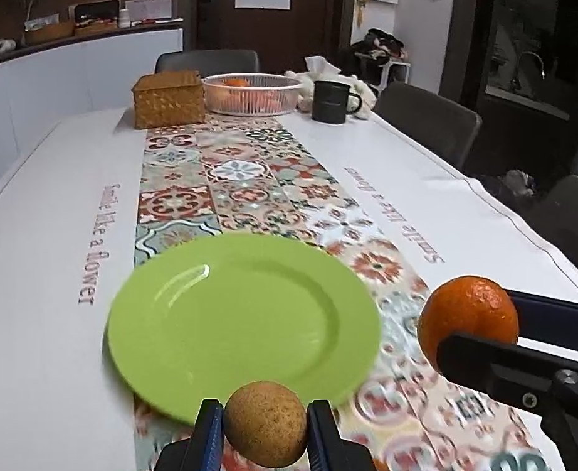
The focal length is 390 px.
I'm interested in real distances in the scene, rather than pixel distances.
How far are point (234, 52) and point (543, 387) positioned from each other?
4.703ft

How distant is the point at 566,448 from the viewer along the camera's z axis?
0.228 feet

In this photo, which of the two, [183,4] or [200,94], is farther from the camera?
[183,4]

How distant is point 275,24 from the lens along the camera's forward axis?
2.167 metres

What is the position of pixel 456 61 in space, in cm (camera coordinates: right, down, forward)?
(85.2, -92.9, 171.2)

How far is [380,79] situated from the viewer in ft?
6.717

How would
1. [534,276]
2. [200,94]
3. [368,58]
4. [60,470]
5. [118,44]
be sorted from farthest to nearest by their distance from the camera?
[368,58]
[118,44]
[200,94]
[534,276]
[60,470]

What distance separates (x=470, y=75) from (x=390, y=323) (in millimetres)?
1908

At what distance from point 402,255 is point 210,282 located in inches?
8.71

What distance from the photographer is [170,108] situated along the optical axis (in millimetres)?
808

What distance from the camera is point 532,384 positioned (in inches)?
3.52

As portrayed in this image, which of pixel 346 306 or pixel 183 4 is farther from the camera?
pixel 183 4

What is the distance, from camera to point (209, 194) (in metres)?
0.523

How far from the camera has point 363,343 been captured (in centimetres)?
28.6

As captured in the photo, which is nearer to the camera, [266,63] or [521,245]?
[521,245]

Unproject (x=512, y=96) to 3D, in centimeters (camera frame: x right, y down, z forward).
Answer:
(136.3, -92.2, 199.1)

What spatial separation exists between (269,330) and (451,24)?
1.984 m

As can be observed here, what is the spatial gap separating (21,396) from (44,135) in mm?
827

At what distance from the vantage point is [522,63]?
2.367 metres

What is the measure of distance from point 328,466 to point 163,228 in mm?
401

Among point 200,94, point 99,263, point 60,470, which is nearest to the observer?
point 60,470

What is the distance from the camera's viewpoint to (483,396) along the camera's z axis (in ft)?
0.879

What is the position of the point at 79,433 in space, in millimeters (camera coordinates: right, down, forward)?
(-145, 131, 212)
